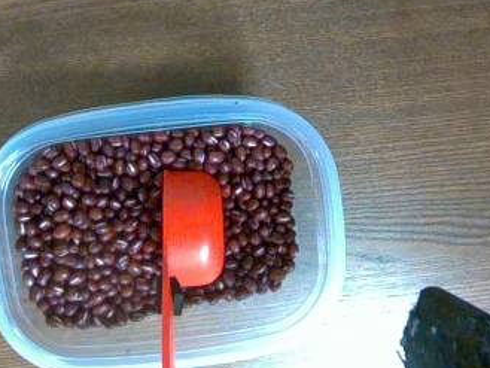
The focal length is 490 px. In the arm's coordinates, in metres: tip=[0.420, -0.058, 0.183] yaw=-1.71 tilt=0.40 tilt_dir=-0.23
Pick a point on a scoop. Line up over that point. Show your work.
Scoop: pixel (192, 215)
Spot straight below the gripper: (173, 200)
Gap right in the image ≈ 0.009 m
Gap up in the image ≈ -0.007 m
Image right, in the arm's axes = (cos(yaw), sin(yaw)) = (cos(-1.71), sin(-1.71)) = (-0.139, -0.990)
Image up, in the arm's axes = (-sin(yaw), cos(yaw)) = (0.990, -0.139)
Move = gap right * image right + gap up * image up = 0.009 * (-0.139, -0.990) + (-0.007) * (0.990, -0.139) = (-0.008, -0.008) m
New position = tip + move = (0.420, -0.058) + (-0.008, -0.008) = (0.412, -0.066) m
Length of the move = sqrt((-0.008)^2 + (-0.008)^2) = 0.011 m
Lined up already (within 0.02 m)? 0.011 < 0.02, so yes
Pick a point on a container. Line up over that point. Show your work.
Container: pixel (228, 331)
Spot straight below the gripper: (173, 200)
Gap right in the image ≈ 0.026 m
Gap up in the image ≈ -0.063 m
Image right, in the arm's axes = (cos(yaw), sin(yaw)) = (cos(-1.71), sin(-1.71)) = (-0.139, -0.990)
Image up, in the arm's axes = (-sin(yaw), cos(yaw)) = (0.990, -0.139)
Move = gap right * image right + gap up * image up = 0.026 * (-0.139, -0.990) + (-0.063) * (0.990, -0.139) = (-0.066, -0.017) m
New position = tip + move = (0.420, -0.058) + (-0.066, -0.017) = (0.354, -0.075) m
Length of the move = sqrt((-0.066)^2 + (-0.017)^2) = 0.068 m
Lined up already (within 0.02 m)? 0.068 >= 0.02, so no
